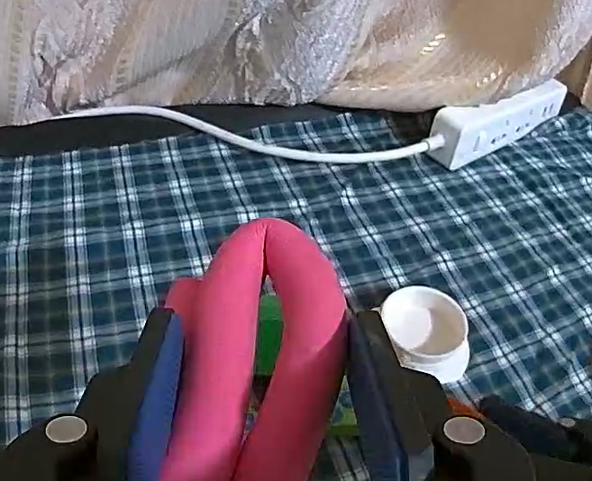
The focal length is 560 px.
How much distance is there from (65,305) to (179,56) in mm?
208

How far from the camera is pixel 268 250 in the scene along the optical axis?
0.429ft

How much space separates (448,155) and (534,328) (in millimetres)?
164

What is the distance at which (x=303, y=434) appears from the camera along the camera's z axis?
0.103 meters

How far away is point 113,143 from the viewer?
1.347 feet

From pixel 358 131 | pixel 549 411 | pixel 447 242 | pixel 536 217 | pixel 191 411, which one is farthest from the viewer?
pixel 358 131

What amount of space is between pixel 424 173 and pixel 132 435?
38.2 centimetres

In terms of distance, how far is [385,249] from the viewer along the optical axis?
362 millimetres

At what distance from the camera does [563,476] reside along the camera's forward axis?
0.072 metres

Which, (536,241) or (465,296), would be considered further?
(536,241)

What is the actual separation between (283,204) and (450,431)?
308mm

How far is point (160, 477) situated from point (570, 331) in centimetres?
30.4

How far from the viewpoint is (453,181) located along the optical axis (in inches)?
16.75

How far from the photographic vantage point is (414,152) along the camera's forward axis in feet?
1.357

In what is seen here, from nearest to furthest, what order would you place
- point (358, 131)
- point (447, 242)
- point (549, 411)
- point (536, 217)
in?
point (549, 411), point (447, 242), point (536, 217), point (358, 131)

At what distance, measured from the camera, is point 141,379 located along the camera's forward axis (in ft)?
0.297

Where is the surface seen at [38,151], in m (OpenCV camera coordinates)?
(-0.199, -0.066, 0.393)

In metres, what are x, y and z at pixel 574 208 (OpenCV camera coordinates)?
(0.230, -0.021, 0.417)

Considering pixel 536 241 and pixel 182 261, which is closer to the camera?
pixel 182 261

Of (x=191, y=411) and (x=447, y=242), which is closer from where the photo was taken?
(x=191, y=411)

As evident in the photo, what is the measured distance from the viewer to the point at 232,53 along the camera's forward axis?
0.397 metres

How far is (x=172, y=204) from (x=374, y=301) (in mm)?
149

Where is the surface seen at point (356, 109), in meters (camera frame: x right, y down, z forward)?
(0.054, -0.115, 0.477)
